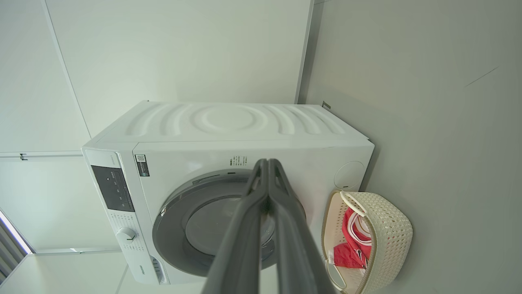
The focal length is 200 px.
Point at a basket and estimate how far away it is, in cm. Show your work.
Pixel: (354, 281)
Opposite edges: (322, 240), (409, 247)
Span in pixels = √((409 - 322)² + (247 - 240)²) = 87 px
Actual span ≈ 25.9 cm
Distance from the camera = focal length · actual span / span in pixels = 200 · 25.9 / 87 = 59.5 cm
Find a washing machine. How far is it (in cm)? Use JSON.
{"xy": [171, 158], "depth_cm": 52.0}
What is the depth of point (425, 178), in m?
0.441
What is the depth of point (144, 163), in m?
0.517
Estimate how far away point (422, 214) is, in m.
0.448
